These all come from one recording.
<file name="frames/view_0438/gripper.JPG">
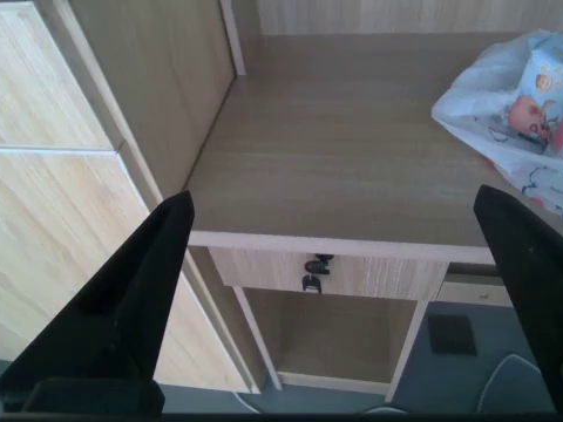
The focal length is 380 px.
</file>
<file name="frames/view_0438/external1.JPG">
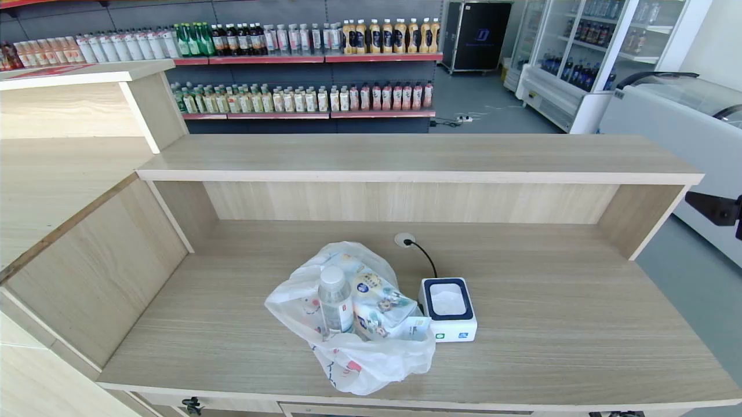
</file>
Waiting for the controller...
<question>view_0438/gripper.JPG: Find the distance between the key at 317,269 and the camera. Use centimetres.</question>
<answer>about 43.3 cm</answer>
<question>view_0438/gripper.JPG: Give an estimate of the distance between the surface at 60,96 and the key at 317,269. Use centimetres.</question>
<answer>about 29.4 cm</answer>
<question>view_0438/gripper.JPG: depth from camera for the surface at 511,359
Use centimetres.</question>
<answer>about 89.8 cm</answer>
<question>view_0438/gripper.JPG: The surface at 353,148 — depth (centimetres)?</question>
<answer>about 48.0 cm</answer>
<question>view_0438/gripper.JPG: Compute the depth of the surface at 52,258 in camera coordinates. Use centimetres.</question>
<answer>about 51.3 cm</answer>
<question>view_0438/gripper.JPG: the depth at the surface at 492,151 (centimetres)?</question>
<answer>about 38.6 cm</answer>
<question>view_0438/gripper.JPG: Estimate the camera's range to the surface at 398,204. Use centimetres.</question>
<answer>about 41.8 cm</answer>
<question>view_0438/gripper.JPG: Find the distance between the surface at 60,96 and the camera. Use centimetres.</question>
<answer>about 31.7 cm</answer>
